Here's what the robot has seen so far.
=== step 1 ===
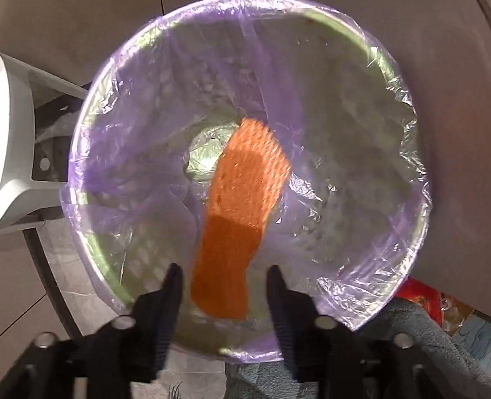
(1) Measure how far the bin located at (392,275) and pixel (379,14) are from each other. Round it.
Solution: around 0.22 metres
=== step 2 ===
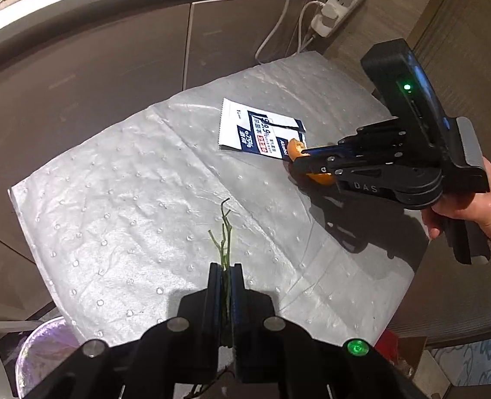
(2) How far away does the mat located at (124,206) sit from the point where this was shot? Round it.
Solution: around 0.24 metres
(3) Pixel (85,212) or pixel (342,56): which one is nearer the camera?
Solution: pixel (85,212)
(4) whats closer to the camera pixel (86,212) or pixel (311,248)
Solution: pixel (86,212)
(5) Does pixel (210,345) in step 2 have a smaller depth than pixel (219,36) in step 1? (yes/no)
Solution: yes
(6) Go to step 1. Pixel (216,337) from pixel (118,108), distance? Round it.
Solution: around 0.17 metres
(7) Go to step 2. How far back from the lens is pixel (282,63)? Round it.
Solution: around 0.43 metres
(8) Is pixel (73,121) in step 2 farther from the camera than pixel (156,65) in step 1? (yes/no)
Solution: yes
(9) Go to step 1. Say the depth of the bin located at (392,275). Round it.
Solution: around 0.19 metres
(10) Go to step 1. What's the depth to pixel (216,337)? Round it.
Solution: around 0.17 metres
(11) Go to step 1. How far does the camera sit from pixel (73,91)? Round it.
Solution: around 0.47 metres
